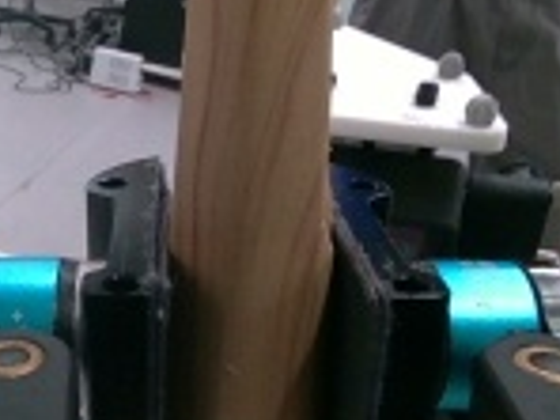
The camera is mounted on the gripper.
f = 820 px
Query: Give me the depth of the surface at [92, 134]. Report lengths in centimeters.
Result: The camera is 280.2 cm from the surface at [92, 134].
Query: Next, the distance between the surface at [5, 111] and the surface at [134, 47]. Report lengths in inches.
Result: Best guess: 34.8 in.
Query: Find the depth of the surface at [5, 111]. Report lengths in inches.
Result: Roughly 110.0 in from the viewpoint.
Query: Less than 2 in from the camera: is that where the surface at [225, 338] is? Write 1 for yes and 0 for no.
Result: 0
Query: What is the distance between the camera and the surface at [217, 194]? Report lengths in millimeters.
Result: It's roughly 81 mm from the lens.
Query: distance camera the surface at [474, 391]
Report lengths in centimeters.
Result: Somewhere near 7.6 cm.
